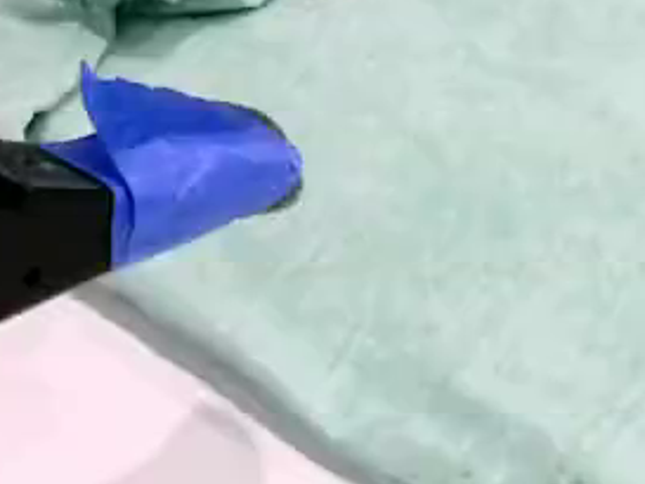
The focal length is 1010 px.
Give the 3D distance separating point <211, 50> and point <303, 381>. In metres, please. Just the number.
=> 0.116
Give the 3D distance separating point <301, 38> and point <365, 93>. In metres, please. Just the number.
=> 0.033
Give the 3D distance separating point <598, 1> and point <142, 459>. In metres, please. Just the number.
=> 0.186
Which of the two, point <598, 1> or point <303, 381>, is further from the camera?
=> point <598, 1>
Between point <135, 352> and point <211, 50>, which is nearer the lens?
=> point <135, 352>
